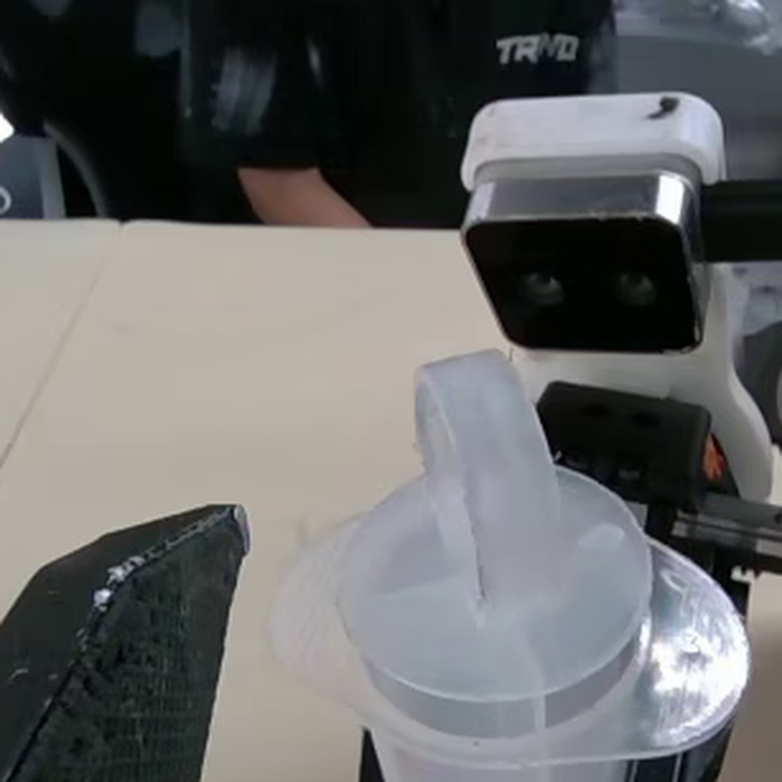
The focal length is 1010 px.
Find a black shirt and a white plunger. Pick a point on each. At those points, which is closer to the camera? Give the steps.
Black shirt: pixel (396, 3), depth: about 94.6 cm
White plunger: pixel (495, 518), depth: about 12.6 cm
Compare the depths: 12.6 < 94.6
Closer: white plunger
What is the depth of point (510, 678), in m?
0.13
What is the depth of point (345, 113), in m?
0.99
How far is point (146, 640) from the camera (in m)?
0.08
